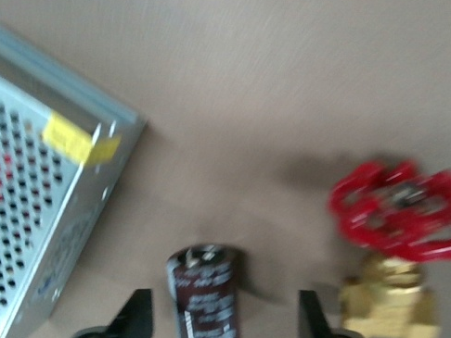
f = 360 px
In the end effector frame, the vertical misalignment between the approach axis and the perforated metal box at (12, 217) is 0.05 meters up.
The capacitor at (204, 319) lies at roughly 0.15 meters from the camera.
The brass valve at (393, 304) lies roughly 0.07 meters from the fingertips.
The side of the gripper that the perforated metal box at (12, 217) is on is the left.
